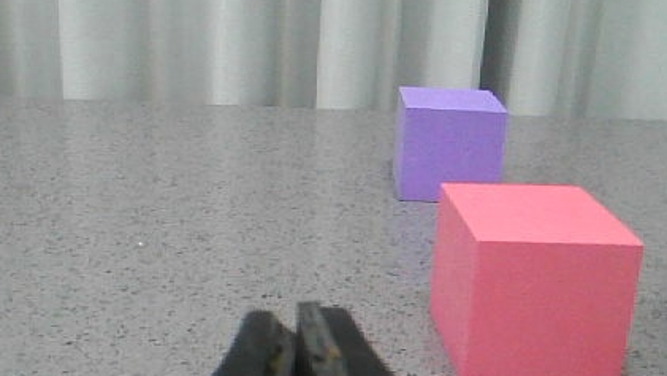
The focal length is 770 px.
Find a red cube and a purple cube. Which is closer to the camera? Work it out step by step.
Red cube: at (536, 265), depth ≈ 27.4 cm
Purple cube: at (452, 130), depth ≈ 46.4 cm
Comparison: 27.4 < 46.4
Answer: red cube
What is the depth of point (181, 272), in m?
0.372
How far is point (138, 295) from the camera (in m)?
0.349
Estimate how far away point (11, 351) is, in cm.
30.3
